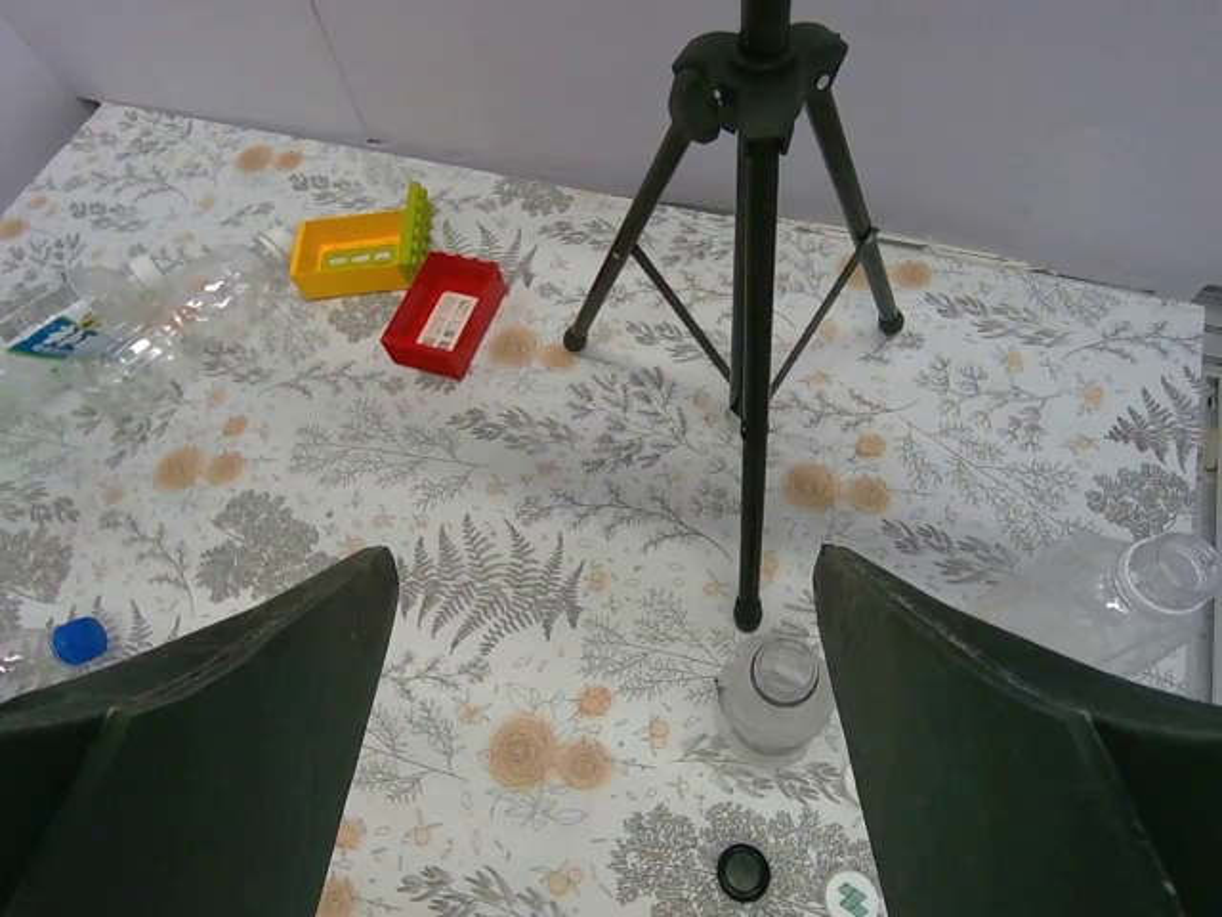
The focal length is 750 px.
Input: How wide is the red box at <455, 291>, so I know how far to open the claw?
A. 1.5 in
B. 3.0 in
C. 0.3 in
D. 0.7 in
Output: B
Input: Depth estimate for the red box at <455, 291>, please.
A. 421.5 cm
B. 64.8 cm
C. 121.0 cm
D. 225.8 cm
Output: B
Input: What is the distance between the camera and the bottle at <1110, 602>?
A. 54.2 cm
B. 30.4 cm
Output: B
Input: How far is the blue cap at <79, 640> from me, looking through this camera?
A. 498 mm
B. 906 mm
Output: A
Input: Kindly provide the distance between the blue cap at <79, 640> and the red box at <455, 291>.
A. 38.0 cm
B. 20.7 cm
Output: A
